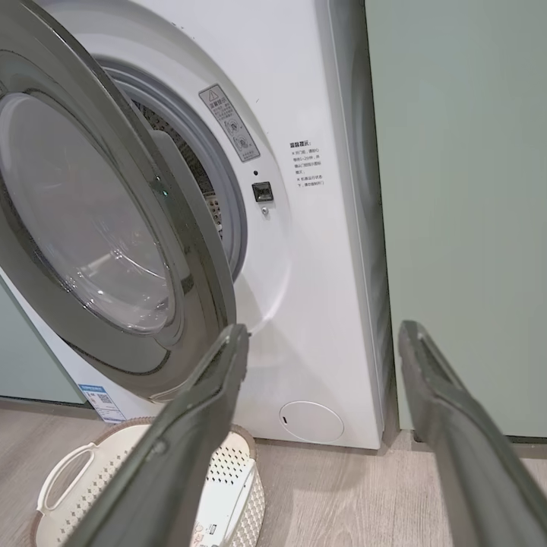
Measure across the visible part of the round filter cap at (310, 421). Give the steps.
Real span ≈ 11.0 cm
Edges: (279, 417), (344, 427)
Span in pixels = sqrt((344 - 279)^2 + (427 - 417)^2) = 66 px
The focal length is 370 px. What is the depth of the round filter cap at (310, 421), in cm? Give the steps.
Depth = focal length * real span / span in pixels = 370 * 11.0 / 66 = 61.7 cm
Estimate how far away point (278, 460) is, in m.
0.659
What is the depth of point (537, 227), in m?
0.375
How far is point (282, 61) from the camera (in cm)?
33.6
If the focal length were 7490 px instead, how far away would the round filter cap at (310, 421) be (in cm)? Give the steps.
Depth = focal length * real span / span in pixels = 7490 * 11.0 / 66 = 1248.3 cm
